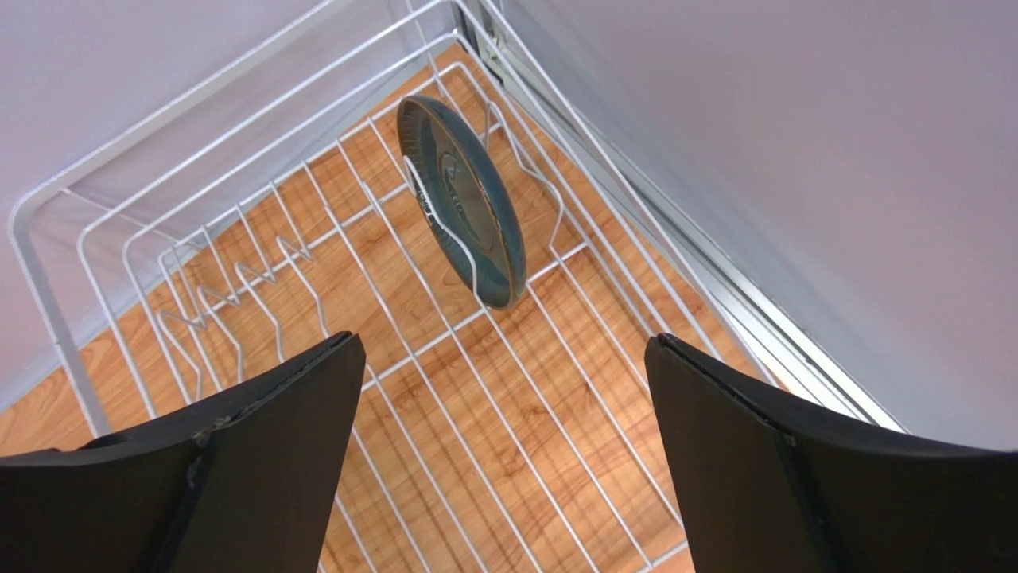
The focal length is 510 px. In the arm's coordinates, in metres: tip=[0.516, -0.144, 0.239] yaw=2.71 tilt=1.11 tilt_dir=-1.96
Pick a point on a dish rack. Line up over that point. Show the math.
Dish rack: at (507, 470)
Spot straight below the gripper: (535, 377)
Gap right in the image ~ -0.021 m
Gap up in the image ~ -0.062 m
Image right, in the arm's axes = (cos(yaw), sin(yaw)) = (cos(2.71), sin(2.71)) = (-0.908, 0.418)
Image up, in the arm's axes = (-sin(yaw), cos(yaw)) = (-0.418, -0.908)
Move = gap right * image right + gap up * image up = -0.021 * (-0.908, 0.418) + (-0.062) * (-0.418, -0.908) = (0.045, 0.048) m
New position = tip + move = (0.516, -0.144) + (0.045, 0.048) = (0.561, -0.096) m
Length of the move = sqrt(0.045**2 + 0.048**2) = 0.066 m
Lined up already (within 0.02 m)? 0.066 >= 0.02, so no
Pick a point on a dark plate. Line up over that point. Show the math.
Dark plate: at (461, 156)
Spot straight below the gripper: (535, 377)
Gap right in the image ~ -0.028 m
Gap up in the image ~ 0.103 m
Image right, in the arm's axes = (cos(yaw), sin(yaw)) = (cos(2.71), sin(2.71)) = (-0.908, 0.418)
Image up, in the arm's axes = (-sin(yaw), cos(yaw)) = (-0.418, -0.908)
Move = gap right * image right + gap up * image up = -0.028 * (-0.908, 0.418) + 0.103 * (-0.418, -0.908) = (-0.018, -0.105) m
New position = tip + move = (0.516, -0.144) + (-0.018, -0.105) = (0.498, -0.249) m
Length of the move = sqrt((-0.018)**2 + (-0.105)**2) = 0.107 m
Lined up already (within 0.02 m)? 0.107 >= 0.02, so no
